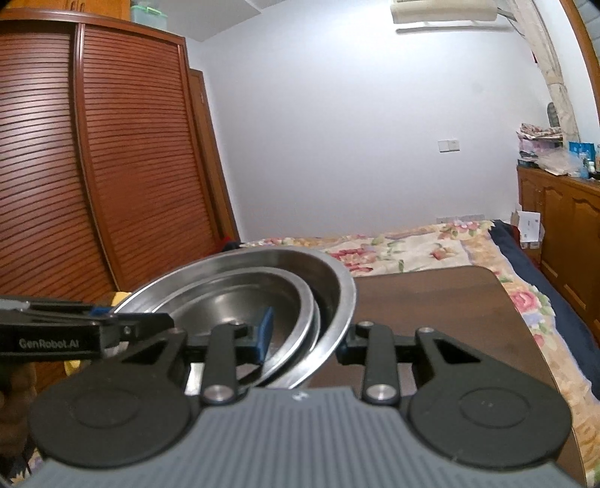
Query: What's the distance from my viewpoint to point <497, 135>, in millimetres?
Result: 1551 mm
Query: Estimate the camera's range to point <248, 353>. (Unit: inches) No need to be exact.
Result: 4 in
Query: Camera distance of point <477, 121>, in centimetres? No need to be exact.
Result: 158 cm
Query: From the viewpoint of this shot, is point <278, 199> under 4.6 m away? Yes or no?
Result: Yes
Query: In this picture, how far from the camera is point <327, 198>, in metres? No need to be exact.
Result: 2.14 m
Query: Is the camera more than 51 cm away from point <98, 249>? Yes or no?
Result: Yes
